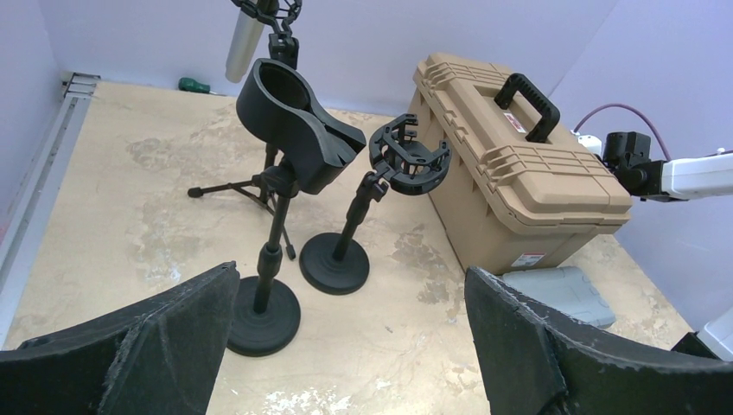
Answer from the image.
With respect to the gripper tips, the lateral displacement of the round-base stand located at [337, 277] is 0.043 meters left.
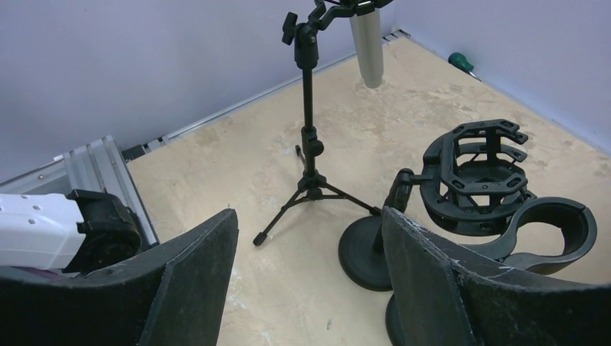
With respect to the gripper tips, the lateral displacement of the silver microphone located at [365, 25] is 0.056 meters right.
